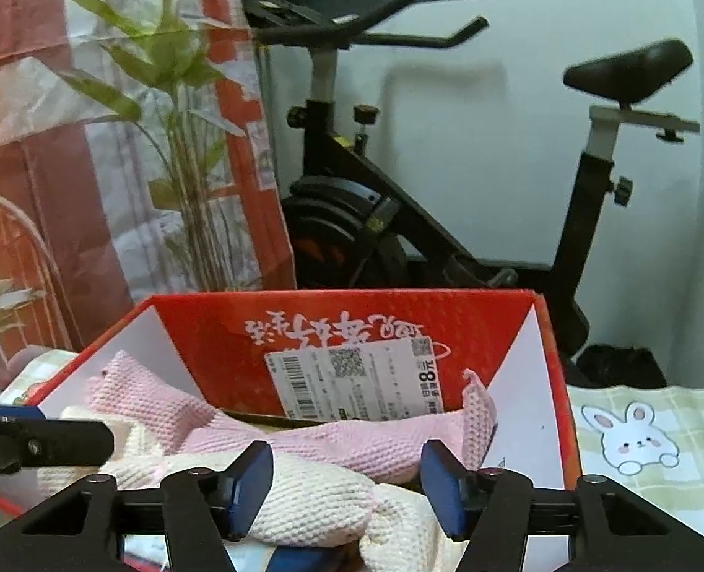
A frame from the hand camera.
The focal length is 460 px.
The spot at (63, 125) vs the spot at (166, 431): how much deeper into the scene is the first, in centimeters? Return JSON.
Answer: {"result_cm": 30.0}
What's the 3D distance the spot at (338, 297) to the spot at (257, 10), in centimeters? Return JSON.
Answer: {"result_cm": 82.9}
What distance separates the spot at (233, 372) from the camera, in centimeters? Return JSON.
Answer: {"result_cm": 36.8}
